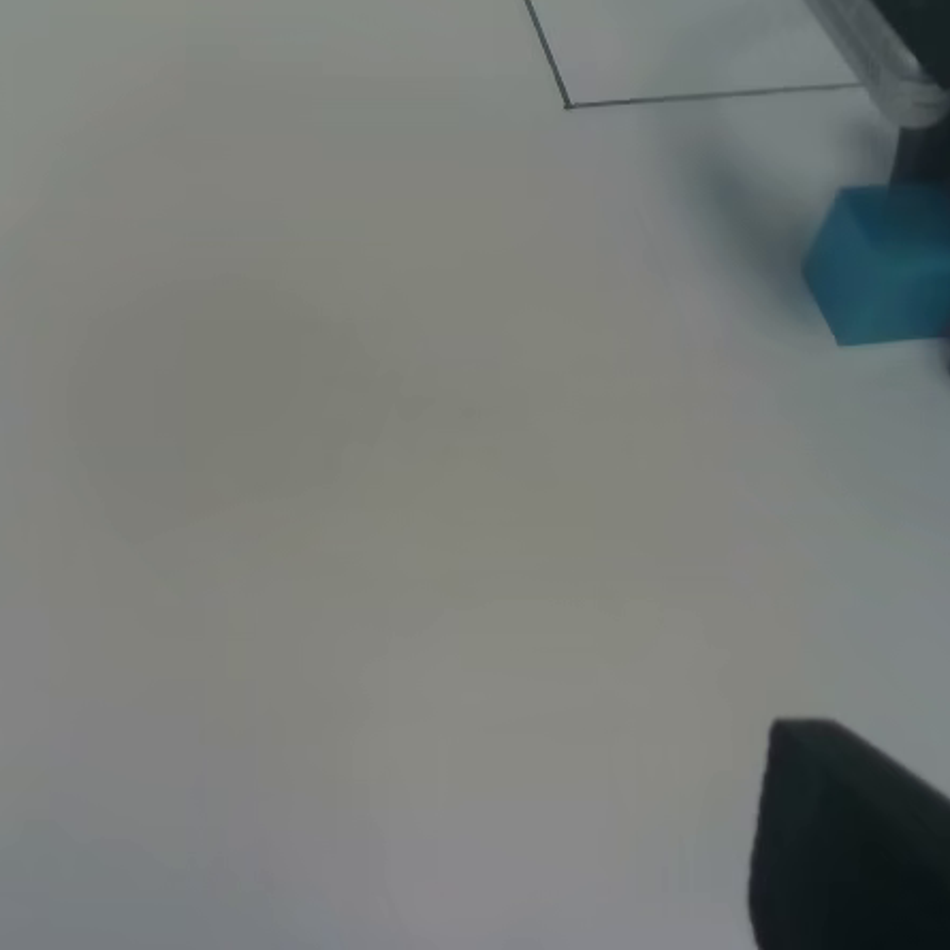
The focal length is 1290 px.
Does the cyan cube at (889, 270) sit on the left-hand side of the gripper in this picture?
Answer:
no
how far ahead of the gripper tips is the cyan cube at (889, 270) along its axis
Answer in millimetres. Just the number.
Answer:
321
